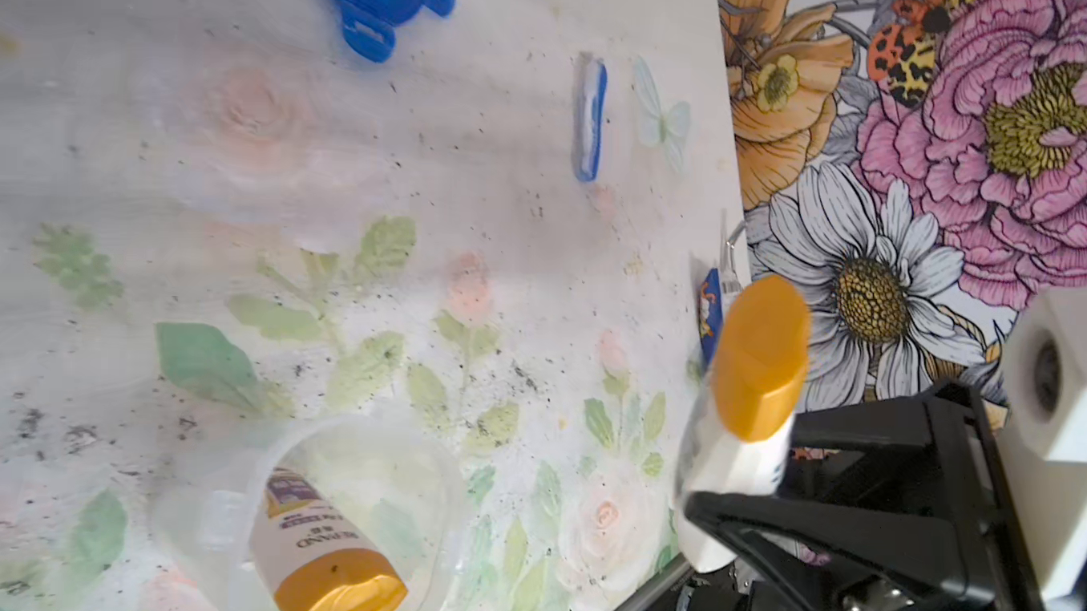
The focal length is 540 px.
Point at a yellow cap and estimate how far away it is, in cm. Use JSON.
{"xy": [766, 329], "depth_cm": 14.2}
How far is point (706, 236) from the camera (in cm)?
63.6
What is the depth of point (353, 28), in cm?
31.7
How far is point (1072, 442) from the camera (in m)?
0.13
